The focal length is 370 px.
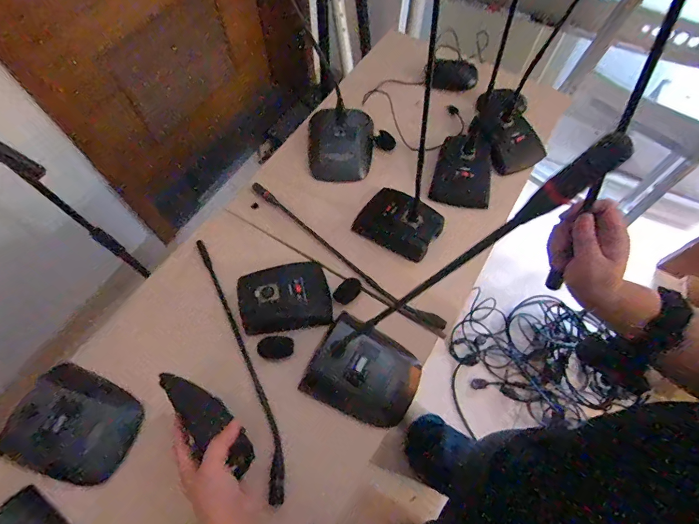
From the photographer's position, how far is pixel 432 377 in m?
1.237

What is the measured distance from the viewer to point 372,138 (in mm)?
704

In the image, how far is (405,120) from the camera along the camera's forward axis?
0.701 metres

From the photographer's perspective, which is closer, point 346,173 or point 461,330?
point 346,173

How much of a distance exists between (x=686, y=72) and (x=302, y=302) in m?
1.410

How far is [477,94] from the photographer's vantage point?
29.00 inches

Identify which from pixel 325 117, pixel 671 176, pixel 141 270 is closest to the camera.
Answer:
pixel 325 117

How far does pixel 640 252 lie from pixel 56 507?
2.046m

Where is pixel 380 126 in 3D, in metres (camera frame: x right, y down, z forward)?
(0.060, -0.263, 0.722)

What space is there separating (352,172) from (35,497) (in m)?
0.650

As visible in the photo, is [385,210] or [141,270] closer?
[385,210]

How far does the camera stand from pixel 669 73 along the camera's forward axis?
1265 mm

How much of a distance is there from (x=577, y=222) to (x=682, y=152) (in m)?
0.947

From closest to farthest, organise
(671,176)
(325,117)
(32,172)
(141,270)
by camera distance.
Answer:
1. (32,172)
2. (325,117)
3. (141,270)
4. (671,176)

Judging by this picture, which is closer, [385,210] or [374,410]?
[374,410]

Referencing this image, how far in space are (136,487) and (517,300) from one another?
1146 mm

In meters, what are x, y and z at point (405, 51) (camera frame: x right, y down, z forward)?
(0.121, -0.452, 0.799)

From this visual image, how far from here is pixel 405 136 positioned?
708 mm

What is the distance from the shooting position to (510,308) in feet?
4.125

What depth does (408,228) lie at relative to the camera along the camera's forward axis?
2.017 feet

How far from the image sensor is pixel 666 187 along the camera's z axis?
1157mm

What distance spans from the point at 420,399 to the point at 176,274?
906 millimetres

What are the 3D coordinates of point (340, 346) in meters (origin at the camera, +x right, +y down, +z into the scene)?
(-0.013, 0.118, 0.516)
